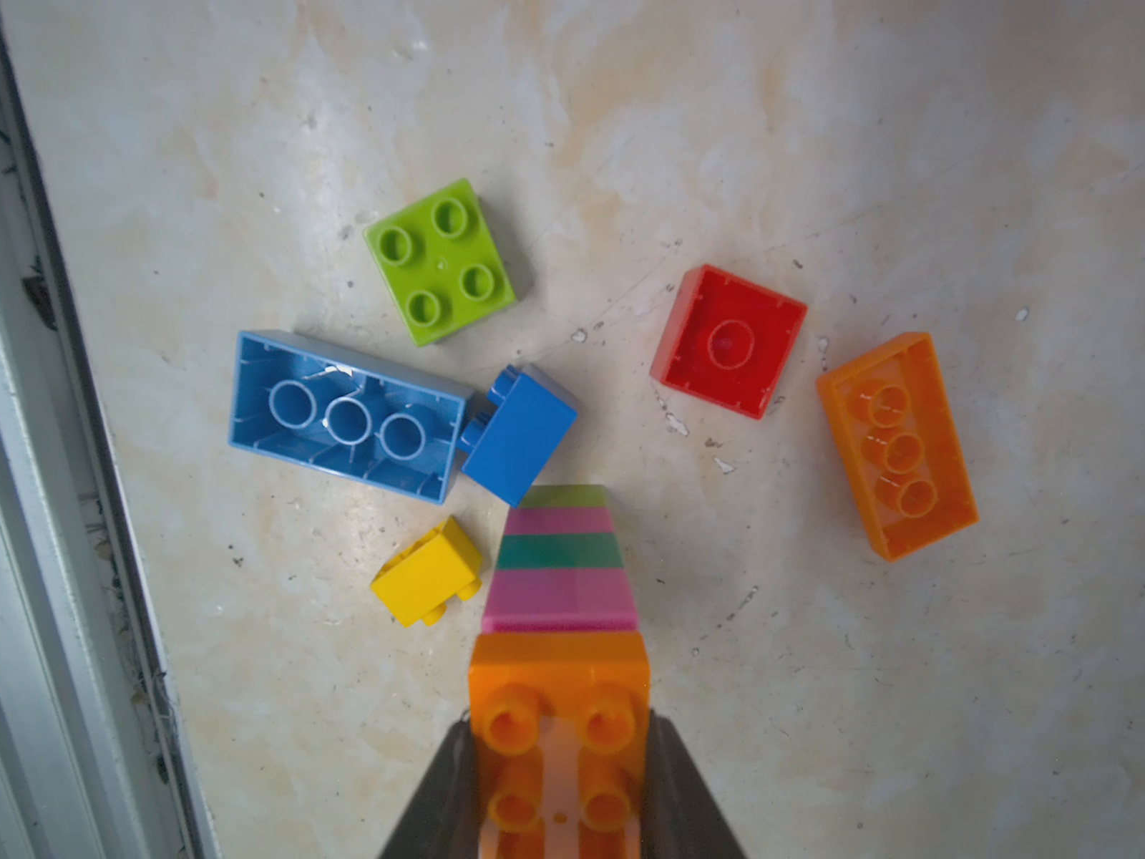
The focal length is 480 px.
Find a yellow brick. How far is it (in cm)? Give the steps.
Position in the image: (427, 572)
Edge pixels: (389, 609), (475, 545)
Size in the image = √((475 − 389)² + (609 − 545)²) = 107 px
Physical size ≈ 3.5 cm
Depth = focal length × physical size ÷ size in the image = 480 × 3.5 ÷ 107 = 15.7 cm
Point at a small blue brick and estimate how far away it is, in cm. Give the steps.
Position in the image: (519, 434)
Edge pixels: (479, 483), (549, 378)
Size in the image = √((549 − 479)² + (483 − 378)²) = 126 px
Physical size ≈ 3.4 cm
Depth = focal length × physical size ÷ size in the image = 480 × 3.4 ÷ 126 = 13.0 cm
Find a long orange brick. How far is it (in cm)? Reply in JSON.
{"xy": [897, 445], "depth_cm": 15.9}
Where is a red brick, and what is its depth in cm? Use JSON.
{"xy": [731, 342], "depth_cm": 14.0}
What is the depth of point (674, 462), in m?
0.168
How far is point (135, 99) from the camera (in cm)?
14.0
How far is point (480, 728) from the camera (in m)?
0.082
